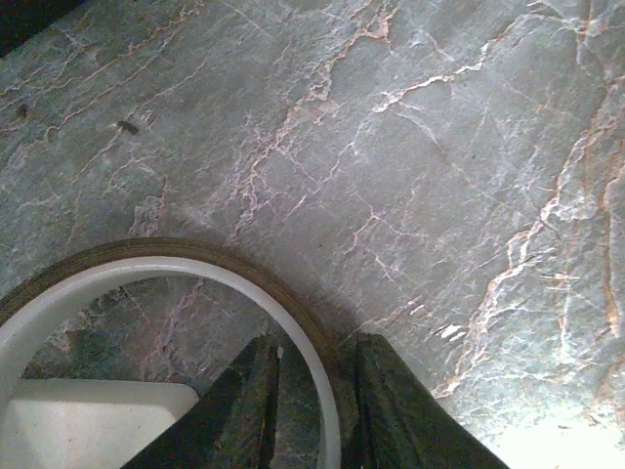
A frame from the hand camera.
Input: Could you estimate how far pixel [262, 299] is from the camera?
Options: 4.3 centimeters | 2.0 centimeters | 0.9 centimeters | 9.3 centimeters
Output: 9.3 centimeters
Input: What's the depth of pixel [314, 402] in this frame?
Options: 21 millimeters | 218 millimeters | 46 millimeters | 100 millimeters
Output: 100 millimeters
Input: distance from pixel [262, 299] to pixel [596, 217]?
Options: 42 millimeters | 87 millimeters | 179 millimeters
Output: 87 millimeters
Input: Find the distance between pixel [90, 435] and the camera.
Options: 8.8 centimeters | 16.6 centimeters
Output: 8.8 centimeters
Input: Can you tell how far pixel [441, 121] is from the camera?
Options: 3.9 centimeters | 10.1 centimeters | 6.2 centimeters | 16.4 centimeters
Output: 10.1 centimeters
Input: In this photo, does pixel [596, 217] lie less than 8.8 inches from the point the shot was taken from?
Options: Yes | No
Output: Yes
